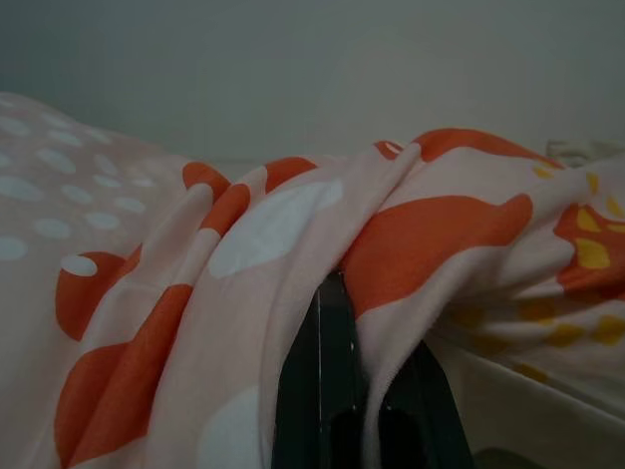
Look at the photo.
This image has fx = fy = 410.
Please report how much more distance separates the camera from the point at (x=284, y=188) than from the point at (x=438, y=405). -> The point at (x=284, y=188) is 60 mm farther back.
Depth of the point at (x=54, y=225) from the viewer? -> Looks like 142 mm.
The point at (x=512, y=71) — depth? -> Somewhere near 850 mm.
